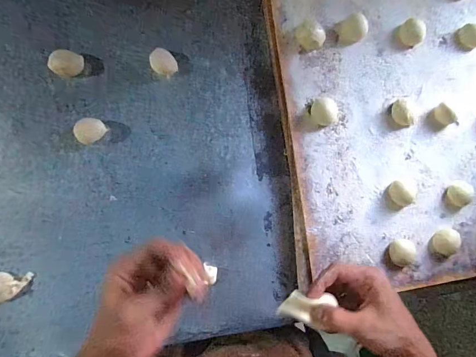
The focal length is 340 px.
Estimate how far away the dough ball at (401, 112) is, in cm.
46.4
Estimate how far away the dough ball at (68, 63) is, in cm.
42.2
